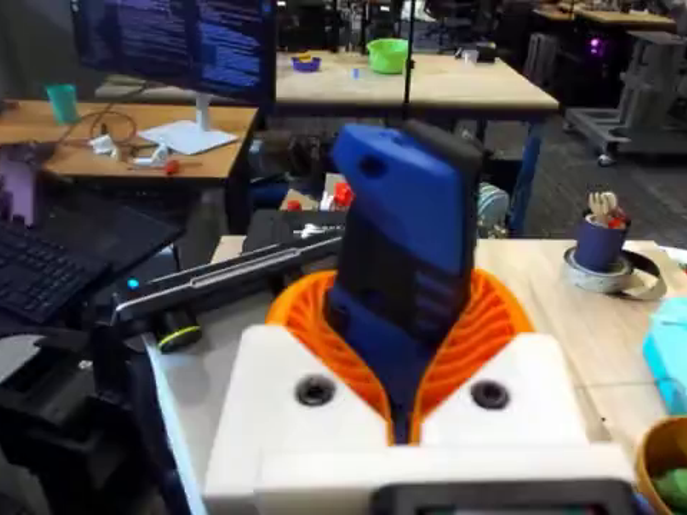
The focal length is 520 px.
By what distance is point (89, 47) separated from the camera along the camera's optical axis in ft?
5.082

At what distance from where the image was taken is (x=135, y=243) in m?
0.863

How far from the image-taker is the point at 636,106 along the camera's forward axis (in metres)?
3.613

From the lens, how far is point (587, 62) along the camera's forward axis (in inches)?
163.80

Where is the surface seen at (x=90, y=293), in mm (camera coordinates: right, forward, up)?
(-364, 791, -53)

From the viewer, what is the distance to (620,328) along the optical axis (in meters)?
0.714

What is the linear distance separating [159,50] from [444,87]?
3.858ft

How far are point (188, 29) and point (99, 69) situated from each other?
350 millimetres

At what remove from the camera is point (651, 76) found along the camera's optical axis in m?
3.510

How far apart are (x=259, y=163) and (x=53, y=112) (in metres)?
0.987

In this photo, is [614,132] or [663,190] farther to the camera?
[614,132]

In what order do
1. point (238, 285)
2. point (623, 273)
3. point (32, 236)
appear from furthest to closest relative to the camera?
point (32, 236)
point (623, 273)
point (238, 285)

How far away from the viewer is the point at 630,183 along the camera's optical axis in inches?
125.30

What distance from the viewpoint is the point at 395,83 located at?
2.210 meters

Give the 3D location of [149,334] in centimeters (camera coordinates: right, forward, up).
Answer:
(-8.7, 24.3, -3.4)

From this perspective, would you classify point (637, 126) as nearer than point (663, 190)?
No

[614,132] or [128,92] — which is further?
[614,132]

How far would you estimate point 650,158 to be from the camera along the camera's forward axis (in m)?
3.578

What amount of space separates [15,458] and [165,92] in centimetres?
180.7

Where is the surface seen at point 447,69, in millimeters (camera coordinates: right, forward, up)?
(508, 2515, 922)

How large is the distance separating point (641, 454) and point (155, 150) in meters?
1.408

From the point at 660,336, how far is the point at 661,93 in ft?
12.118

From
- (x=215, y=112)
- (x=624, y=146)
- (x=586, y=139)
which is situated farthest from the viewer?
(x=586, y=139)
